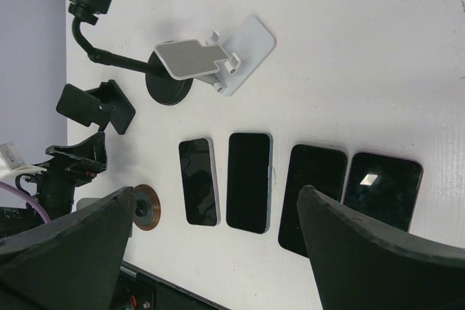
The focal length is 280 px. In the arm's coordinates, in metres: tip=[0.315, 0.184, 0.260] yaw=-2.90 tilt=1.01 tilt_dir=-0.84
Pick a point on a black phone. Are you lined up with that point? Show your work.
Black phone: at (384, 177)
Where the gripper would land, going straight down: (338, 165)
Gap right in the image ~ 0.049 m
Gap up in the image ~ -0.013 m
Image right, in the arm's axes = (cos(yaw), sin(yaw)) = (cos(-2.90), sin(-2.90)) = (-0.971, -0.239)
Image up, in the arm's axes = (-sin(yaw), cos(yaw)) = (0.239, -0.971)
Move = gap right * image right + gap up * image up = 0.049 * (-0.971, -0.239) + (-0.013) * (0.239, -0.971) = (-0.051, 0.001) m
New position = tip + move = (0.315, 0.184) + (-0.051, 0.001) = (0.264, 0.185) m
Distance to move = sqrt((-0.051)**2 + 0.001**2) = 0.051 m
Lined up (within 0.02 m)? 0.051 >= 0.02, so no
